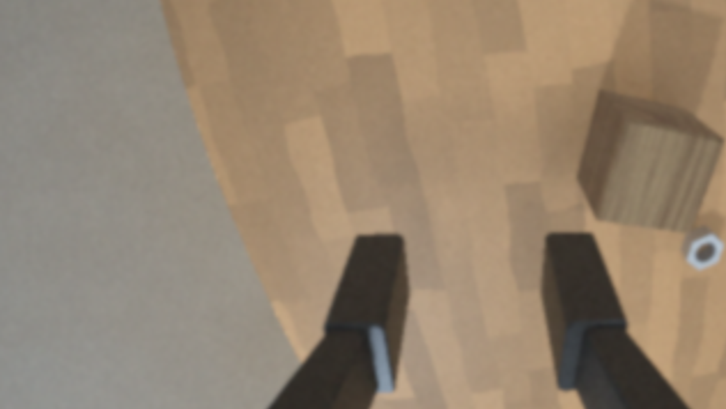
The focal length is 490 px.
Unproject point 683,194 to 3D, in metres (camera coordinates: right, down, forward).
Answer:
(0.102, -0.004, 0.134)

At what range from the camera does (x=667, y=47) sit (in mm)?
145

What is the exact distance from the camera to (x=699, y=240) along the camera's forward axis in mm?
168

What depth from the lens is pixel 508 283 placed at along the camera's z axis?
0.20 m

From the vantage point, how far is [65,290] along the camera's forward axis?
47.1 centimetres

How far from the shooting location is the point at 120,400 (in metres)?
0.51

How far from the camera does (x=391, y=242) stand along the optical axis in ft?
0.34

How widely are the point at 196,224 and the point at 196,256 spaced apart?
5.0 centimetres

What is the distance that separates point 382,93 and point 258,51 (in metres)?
0.05

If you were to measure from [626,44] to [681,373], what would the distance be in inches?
7.11

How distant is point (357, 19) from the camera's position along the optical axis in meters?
0.17

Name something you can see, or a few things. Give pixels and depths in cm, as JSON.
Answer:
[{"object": "block", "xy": [646, 164], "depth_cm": 13.2}, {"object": "nut", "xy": [706, 251], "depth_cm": 17.5}]

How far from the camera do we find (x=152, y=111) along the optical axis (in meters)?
0.67

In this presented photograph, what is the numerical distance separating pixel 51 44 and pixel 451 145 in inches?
20.84

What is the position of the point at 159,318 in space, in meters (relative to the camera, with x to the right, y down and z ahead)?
(-0.278, 0.144, 0.616)
